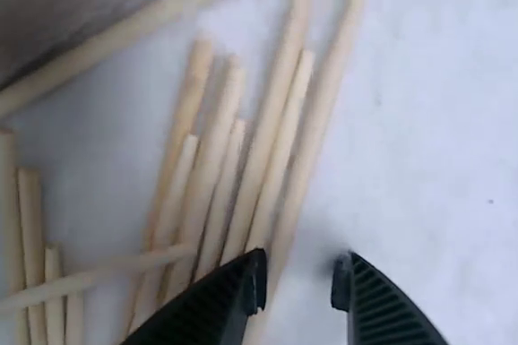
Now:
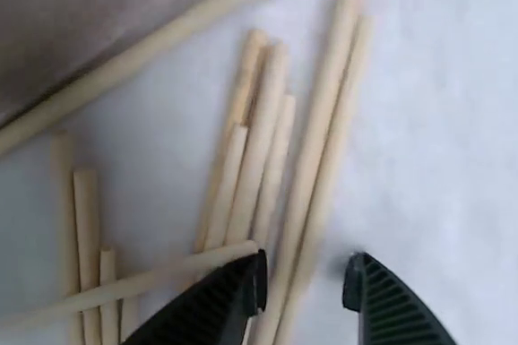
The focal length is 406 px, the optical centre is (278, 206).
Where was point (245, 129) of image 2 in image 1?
[195, 138]
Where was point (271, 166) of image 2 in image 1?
[223, 175]
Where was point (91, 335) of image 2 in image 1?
[39, 334]
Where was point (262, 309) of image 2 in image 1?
on the gripper
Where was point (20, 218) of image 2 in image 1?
out of view
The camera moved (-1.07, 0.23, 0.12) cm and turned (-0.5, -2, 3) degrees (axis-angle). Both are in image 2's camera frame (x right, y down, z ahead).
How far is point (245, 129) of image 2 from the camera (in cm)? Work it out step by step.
Match in image 1: (195, 138)
Lens distortion: small
Corrected for the turn = (195, 138) rotated by (0.5, 2, -3) degrees = (206, 139)
Disparity in x = 206 - 245 = -39 px
Pixels from centre = 206 - 278 = -72 px
Depth = (focal length × move right - pixels from centre × move ahead) / disparity = (406 × (-1.07) - (-72) × 0.12) / (-39) = (-434.42 - (-8.64)) / (-39) = -425.78 / (-39) = 10.9 cm
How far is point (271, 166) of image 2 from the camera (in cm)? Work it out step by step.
Match in image 1: (223, 175)
Lens distortion: small
Corrected for the turn = (223, 175) rotated by (0.5, 2, -3) degrees = (236, 174)
Disparity in x = 236 - 271 = -35 px
Pixels from centre = 236 - 278 = -42 px
Depth = (focal length × move right - pixels from centre × move ahead) / disparity = (406 × (-1.07) - (-42) × 0.12) / (-35) = (-434.42 - (-5.04)) / (-35) = -429.38 / (-35) = 12.3 cm
